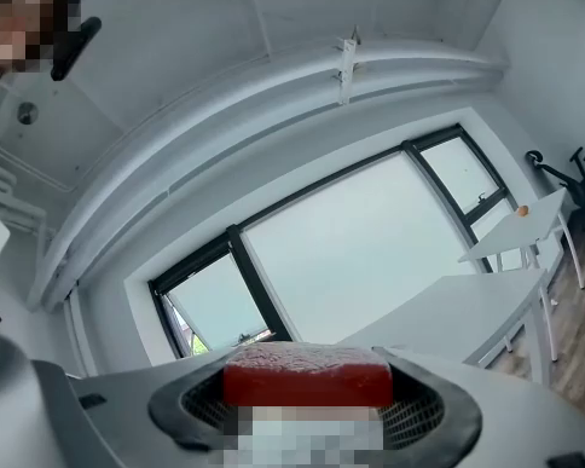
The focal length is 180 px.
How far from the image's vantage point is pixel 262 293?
1.098 metres

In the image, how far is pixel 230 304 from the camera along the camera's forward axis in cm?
115.1

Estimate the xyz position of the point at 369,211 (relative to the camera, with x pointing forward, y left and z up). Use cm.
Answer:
(118.0, -51.8, 16.4)

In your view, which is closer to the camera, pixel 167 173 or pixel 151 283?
pixel 167 173

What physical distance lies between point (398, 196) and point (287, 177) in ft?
2.601

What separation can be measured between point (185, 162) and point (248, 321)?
1015 millimetres

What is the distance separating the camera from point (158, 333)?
3.548ft

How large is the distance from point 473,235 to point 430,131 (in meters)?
0.930

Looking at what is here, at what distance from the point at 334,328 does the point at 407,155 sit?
1393mm

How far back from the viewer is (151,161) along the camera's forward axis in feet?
2.738

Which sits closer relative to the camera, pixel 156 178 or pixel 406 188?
pixel 156 178

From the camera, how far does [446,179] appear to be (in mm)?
1166

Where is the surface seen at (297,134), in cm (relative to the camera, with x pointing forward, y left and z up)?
(108.5, -2.7, 62.0)

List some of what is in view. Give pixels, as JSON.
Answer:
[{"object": "meat", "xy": [307, 376]}]

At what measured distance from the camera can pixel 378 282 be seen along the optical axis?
106.2 cm

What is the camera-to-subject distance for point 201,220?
1019 mm

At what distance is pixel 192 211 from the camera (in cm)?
103.1
